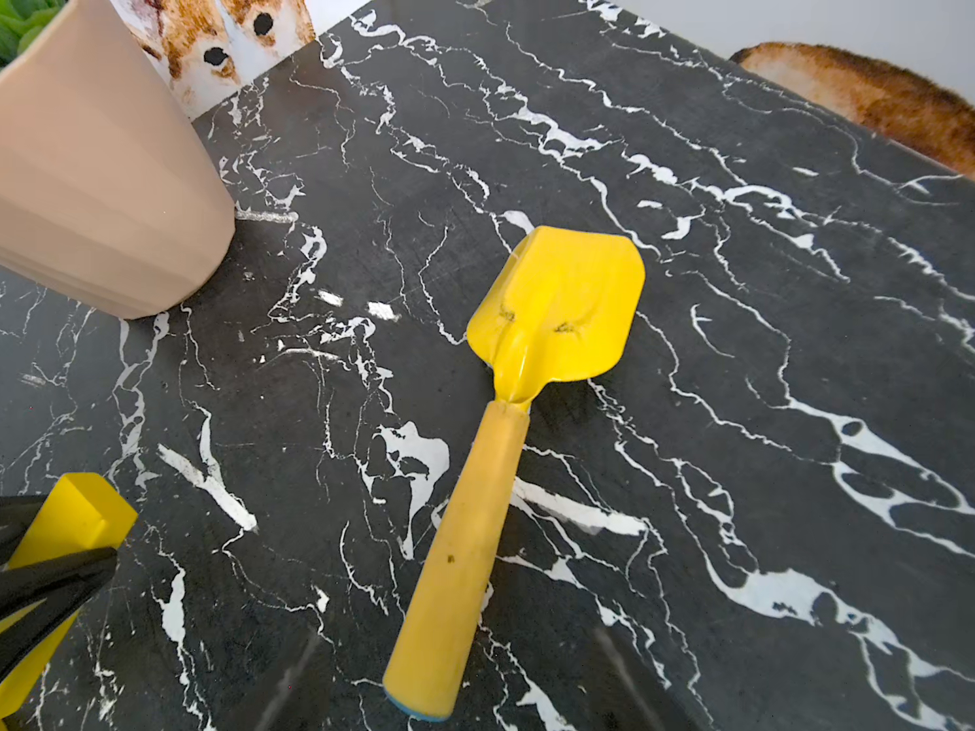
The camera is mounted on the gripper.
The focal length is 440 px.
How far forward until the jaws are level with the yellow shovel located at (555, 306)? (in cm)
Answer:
11.4 centimetres
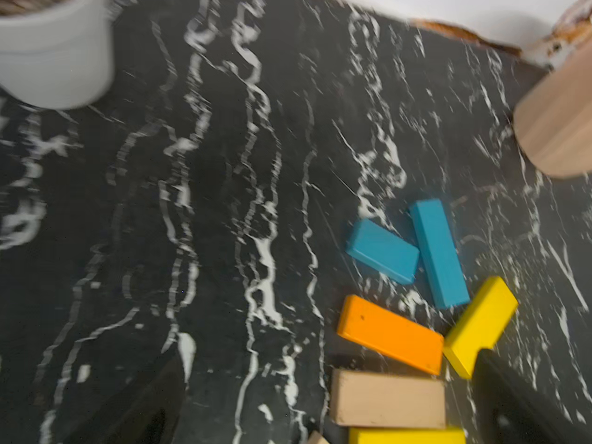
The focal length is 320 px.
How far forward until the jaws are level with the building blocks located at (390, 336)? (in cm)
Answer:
10.6 centimetres
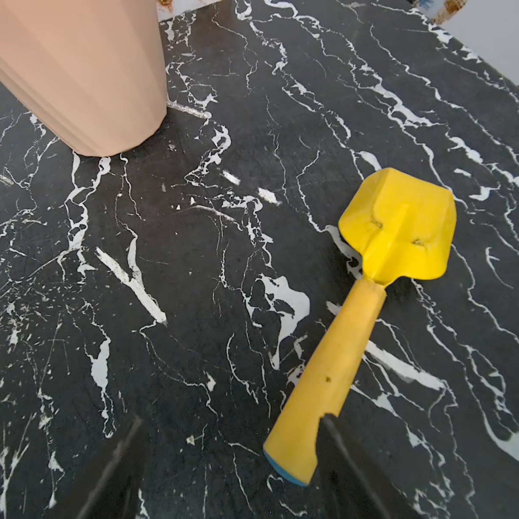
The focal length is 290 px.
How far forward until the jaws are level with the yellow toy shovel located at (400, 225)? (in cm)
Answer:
10.4 centimetres
